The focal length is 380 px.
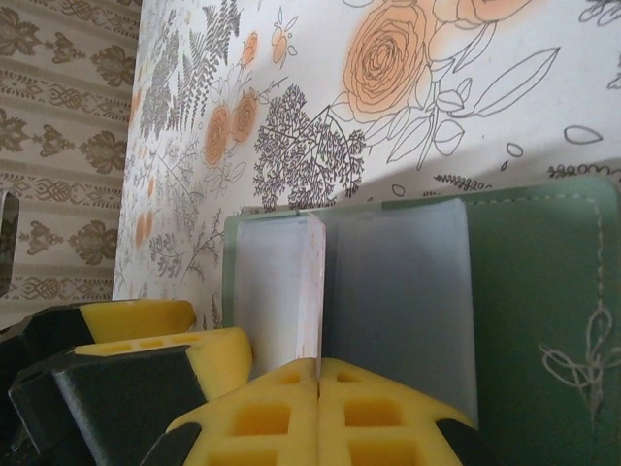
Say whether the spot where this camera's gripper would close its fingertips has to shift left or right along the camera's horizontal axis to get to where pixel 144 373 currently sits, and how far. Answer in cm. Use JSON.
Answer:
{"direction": "left", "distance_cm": 5.3}

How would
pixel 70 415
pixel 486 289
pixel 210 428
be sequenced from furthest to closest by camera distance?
pixel 70 415 → pixel 486 289 → pixel 210 428

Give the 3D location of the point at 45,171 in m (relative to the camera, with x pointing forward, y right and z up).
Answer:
(0.541, -0.388, 0.089)

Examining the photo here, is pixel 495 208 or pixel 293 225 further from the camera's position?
pixel 293 225

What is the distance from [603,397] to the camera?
0.219 ft

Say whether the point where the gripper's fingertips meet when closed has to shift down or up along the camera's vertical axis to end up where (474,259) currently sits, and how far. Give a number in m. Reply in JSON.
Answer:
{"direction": "up", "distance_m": 0.029}

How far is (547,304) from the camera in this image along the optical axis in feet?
0.25

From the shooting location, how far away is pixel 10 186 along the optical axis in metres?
0.52

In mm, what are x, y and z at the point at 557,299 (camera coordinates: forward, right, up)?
(74, 48, -13)

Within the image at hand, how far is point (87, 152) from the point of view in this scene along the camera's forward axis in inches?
22.57

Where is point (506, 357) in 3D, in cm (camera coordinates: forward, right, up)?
(8.1, 4.2, -2.7)

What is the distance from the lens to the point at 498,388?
0.270 feet

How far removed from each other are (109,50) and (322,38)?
584 mm

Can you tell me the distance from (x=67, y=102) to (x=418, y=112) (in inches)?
24.45

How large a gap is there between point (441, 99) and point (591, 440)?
8.3 cm

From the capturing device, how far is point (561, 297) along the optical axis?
0.07m

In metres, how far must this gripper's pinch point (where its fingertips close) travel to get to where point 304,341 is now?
0.05

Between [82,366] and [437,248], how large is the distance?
103mm

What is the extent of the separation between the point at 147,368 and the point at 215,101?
0.613 ft

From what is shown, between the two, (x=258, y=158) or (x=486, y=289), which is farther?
(x=258, y=158)

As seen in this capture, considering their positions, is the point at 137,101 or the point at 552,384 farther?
the point at 137,101

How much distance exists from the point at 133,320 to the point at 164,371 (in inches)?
4.74

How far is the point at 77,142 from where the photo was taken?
0.57 metres

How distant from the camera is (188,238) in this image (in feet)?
0.88

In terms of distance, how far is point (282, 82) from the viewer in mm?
178

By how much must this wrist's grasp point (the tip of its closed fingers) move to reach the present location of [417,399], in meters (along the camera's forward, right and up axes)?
(-0.024, 0.018, 0.005)

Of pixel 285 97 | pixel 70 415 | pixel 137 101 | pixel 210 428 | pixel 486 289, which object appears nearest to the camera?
pixel 210 428
